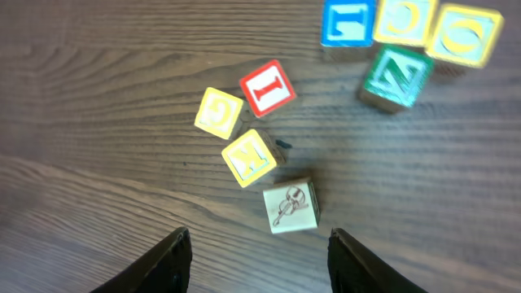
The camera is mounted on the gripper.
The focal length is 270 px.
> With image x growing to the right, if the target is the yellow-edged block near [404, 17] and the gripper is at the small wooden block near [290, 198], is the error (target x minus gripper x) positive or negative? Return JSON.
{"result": "positive"}
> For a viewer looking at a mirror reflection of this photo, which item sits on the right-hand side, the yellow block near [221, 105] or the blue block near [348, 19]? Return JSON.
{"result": "the yellow block"}
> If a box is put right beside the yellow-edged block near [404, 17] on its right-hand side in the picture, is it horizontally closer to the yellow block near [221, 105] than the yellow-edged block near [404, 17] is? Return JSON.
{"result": "no"}
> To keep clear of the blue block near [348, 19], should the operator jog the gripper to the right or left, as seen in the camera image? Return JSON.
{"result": "left"}
